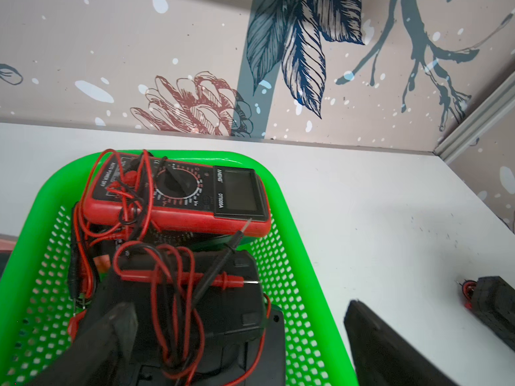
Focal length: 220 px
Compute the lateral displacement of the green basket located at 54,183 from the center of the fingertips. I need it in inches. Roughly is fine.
8 in left, more or less.
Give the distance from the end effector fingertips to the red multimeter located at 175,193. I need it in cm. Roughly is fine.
The fingertips are 16 cm from the red multimeter located at 175,193.
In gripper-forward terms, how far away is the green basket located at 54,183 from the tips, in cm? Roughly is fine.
15 cm forward.
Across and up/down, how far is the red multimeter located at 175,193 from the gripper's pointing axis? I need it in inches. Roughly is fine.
The alignment correction needed for the red multimeter located at 175,193 in the gripper frame is 3 in left and 1 in down.
